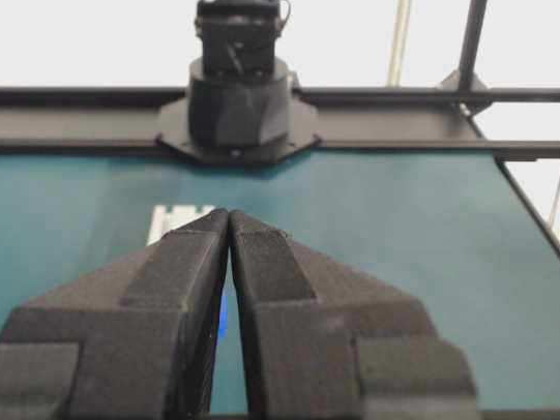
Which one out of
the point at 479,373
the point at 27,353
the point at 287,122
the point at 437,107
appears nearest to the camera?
the point at 27,353

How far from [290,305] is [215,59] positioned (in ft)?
2.274

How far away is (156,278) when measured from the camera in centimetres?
10.8

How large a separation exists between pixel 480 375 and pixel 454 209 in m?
0.256

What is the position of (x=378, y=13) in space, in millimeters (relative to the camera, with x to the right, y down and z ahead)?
(173, -345, 1159)

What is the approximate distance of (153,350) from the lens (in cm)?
8.5

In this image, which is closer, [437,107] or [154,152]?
[154,152]

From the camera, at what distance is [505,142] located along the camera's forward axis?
87.8 cm

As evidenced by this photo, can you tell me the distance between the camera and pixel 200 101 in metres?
0.800

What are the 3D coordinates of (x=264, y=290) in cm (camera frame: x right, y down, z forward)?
(-0.2, 1.3, 10.5)

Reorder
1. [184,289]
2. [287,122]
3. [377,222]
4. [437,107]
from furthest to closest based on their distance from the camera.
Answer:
[437,107]
[287,122]
[377,222]
[184,289]

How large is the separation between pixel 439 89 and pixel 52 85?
59.5 cm

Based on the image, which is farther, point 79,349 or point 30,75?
point 30,75

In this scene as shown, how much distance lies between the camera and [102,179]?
0.780 m

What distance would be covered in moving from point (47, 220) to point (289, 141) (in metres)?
0.318

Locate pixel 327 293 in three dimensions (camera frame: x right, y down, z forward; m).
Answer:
(0.007, 0.013, 0.102)

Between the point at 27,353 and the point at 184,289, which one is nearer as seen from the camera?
the point at 27,353

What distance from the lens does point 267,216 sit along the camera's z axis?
2.378 ft

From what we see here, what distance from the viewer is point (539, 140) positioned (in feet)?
2.898

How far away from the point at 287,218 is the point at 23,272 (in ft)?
0.911

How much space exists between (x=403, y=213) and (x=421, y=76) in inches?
22.50

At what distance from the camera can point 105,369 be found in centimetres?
8.0

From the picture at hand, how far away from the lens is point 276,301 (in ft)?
0.329
